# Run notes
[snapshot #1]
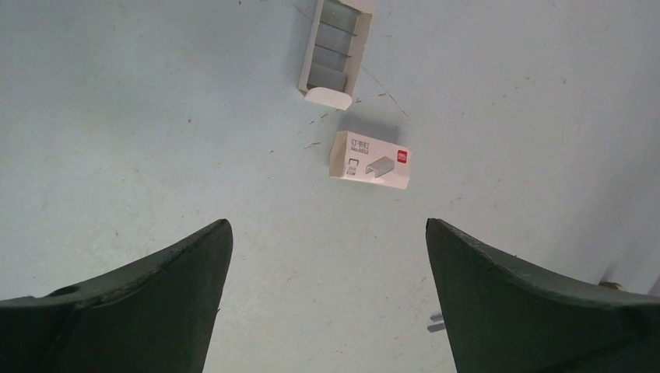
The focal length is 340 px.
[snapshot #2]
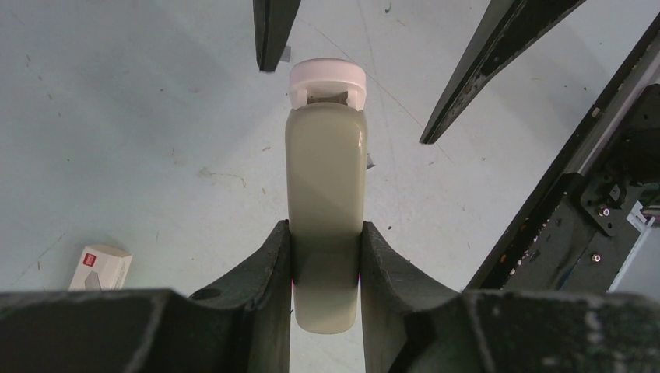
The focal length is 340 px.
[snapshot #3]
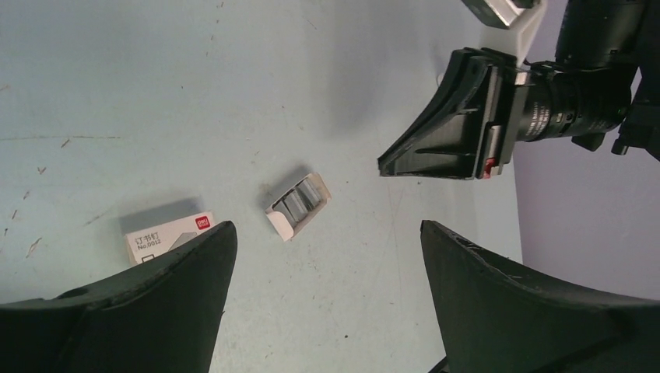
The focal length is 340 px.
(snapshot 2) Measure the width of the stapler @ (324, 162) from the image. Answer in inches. 1.1 inches
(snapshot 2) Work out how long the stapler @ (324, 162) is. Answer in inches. 4.6 inches
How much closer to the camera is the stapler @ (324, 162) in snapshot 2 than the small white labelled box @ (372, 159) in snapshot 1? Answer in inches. 4.1 inches
